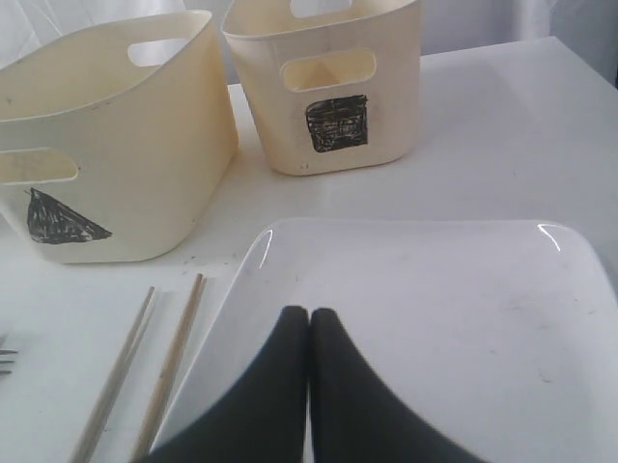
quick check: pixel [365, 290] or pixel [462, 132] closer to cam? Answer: It looks like pixel [365, 290] is nearer.
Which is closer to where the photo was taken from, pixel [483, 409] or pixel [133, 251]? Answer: Should be pixel [483, 409].
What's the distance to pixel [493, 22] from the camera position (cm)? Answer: About 68.2 centimeters from the camera.
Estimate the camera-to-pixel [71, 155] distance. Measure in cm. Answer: Roughly 33.8 centimeters from the viewpoint.
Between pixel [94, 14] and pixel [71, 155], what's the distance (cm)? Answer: Just about 51.3 centimeters.
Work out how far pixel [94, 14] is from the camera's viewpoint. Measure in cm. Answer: It's about 74.4 centimeters away.
